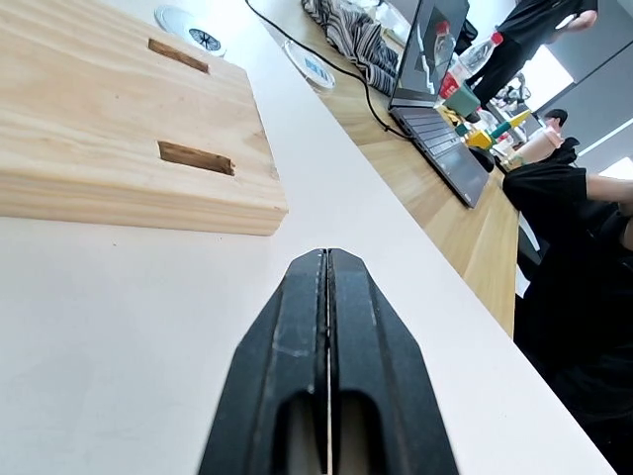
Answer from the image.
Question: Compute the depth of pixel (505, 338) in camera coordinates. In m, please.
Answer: 0.336m

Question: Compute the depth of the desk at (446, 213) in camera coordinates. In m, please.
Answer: 0.476m

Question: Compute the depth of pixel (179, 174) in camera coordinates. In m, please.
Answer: 0.147m

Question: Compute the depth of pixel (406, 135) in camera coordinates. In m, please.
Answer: 0.563m

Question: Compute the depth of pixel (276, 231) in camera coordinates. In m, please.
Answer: 0.212m

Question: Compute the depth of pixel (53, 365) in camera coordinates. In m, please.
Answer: 0.108m

